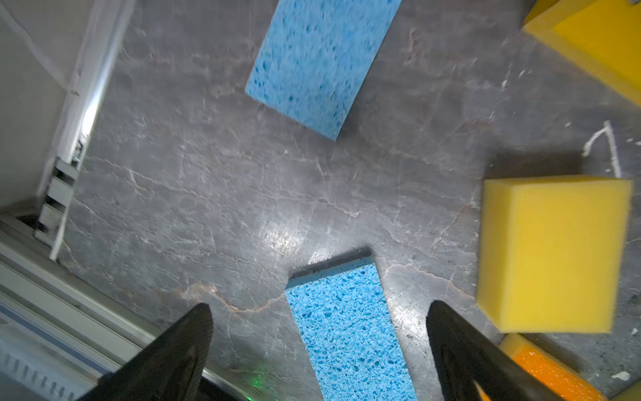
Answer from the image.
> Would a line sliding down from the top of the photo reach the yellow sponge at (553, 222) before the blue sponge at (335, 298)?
Yes.
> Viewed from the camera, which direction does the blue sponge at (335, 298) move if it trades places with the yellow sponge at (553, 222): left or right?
Right.
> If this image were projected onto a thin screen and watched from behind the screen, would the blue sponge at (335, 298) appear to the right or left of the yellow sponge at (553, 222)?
Right.
